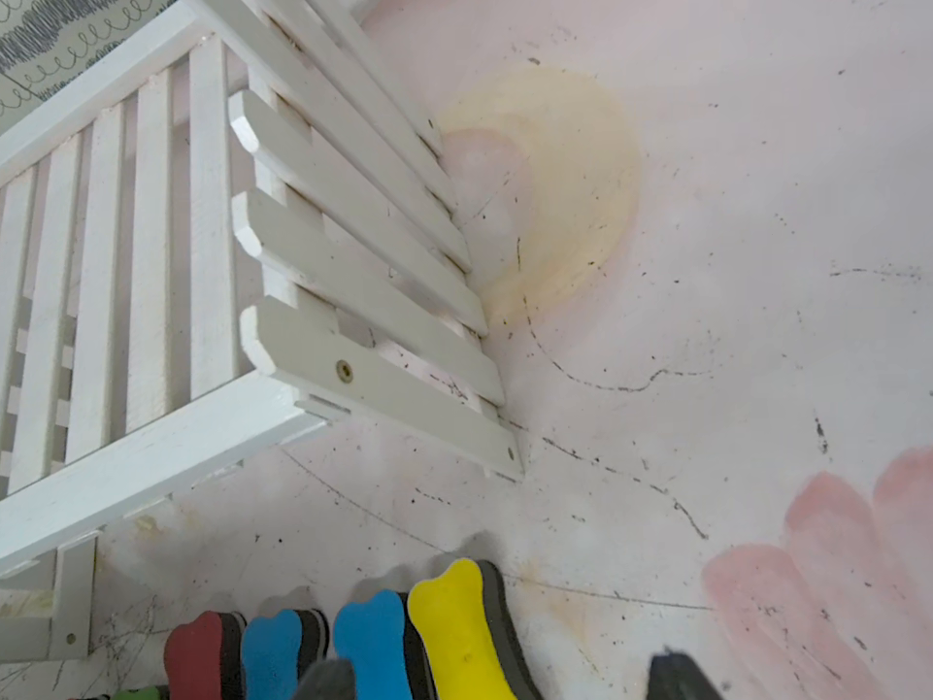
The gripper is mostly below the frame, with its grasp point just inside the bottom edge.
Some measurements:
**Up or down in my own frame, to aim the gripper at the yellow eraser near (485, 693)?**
It's down.

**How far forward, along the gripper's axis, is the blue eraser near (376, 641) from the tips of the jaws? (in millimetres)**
Estimated 134 mm.

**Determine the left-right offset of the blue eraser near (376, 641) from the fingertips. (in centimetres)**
Estimate: 5.2 cm to the left.

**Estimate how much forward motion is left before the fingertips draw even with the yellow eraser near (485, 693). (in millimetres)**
Roughly 106 mm ahead of the tips.

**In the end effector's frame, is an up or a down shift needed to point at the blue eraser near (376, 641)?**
It's down.

